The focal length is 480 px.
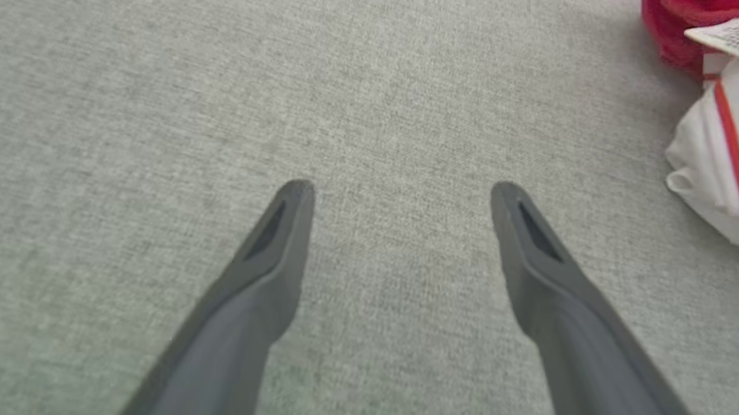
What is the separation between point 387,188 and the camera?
0.14 m

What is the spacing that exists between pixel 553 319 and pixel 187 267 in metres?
0.09

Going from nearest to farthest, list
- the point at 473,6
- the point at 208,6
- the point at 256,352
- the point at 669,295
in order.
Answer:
the point at 256,352 → the point at 669,295 → the point at 208,6 → the point at 473,6

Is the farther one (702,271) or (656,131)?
(656,131)

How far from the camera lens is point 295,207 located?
0.10 m

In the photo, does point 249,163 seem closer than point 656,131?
Yes

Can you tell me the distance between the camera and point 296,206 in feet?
0.32

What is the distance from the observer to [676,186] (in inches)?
6.46

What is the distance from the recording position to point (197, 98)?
144mm

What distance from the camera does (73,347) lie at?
4.24 inches

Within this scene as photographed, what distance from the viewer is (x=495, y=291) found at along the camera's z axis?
0.13 meters

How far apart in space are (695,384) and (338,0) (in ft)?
0.58

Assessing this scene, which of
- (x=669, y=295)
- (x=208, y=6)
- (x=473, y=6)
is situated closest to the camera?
(x=669, y=295)

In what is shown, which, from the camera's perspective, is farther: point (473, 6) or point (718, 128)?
point (473, 6)

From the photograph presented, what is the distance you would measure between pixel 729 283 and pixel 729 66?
76 mm

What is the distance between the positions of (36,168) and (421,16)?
0.461 ft

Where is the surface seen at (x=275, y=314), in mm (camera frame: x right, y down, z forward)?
(-16, 18, 84)

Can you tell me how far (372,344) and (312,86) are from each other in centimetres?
8.4

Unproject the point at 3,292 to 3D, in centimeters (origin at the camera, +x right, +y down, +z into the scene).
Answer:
(-7.9, 1.8, 11.1)

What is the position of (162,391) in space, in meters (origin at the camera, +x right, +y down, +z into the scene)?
(-0.026, 0.023, 0.065)

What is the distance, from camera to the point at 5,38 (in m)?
0.14

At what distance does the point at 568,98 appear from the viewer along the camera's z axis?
180mm

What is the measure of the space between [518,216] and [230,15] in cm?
12.9
